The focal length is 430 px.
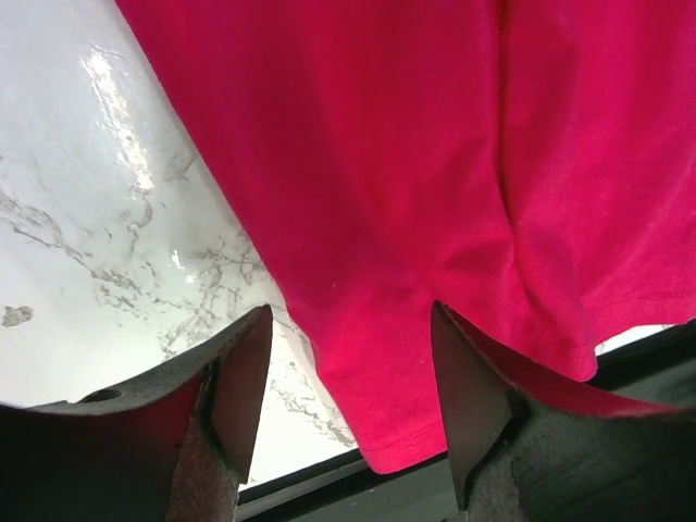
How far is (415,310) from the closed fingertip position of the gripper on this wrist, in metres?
0.048

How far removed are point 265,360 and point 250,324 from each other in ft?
0.069

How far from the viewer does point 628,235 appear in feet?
0.663

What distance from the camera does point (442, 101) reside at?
0.475 ft

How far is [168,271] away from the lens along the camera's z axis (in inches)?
6.14

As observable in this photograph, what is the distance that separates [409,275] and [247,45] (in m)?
0.103

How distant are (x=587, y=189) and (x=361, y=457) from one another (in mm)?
183

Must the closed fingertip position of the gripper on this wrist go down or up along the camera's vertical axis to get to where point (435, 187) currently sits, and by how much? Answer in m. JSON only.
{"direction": "up", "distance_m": 0.047}

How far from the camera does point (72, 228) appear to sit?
14.0 centimetres

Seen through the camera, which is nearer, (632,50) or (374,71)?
(374,71)

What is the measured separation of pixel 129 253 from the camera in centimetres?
14.9

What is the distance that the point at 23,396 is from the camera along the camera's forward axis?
6.48 inches

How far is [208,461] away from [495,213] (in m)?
0.135

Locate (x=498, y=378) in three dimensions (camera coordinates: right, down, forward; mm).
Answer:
(28, 23, 84)

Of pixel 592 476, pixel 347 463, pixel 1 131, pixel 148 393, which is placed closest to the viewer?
pixel 592 476

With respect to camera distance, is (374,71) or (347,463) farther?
(347,463)

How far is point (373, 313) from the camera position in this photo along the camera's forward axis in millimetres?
183

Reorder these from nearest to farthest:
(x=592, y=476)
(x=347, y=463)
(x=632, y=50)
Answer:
(x=592, y=476) → (x=632, y=50) → (x=347, y=463)

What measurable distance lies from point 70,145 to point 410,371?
0.533 feet

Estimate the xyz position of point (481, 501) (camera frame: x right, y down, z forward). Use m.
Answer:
(0.028, 0.052, 0.092)

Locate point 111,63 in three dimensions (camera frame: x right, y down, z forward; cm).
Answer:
(-7.0, -5.7, 12.1)

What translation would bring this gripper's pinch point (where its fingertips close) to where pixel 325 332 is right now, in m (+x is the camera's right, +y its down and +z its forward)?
(-0.010, 0.011, 0.030)

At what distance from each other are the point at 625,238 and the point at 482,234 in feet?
0.275

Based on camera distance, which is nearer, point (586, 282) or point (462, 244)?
point (462, 244)

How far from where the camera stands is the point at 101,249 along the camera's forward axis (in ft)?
0.477

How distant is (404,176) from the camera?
0.506 feet

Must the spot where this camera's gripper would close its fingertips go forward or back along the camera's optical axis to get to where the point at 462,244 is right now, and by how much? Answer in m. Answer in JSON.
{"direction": "forward", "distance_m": 0.026}
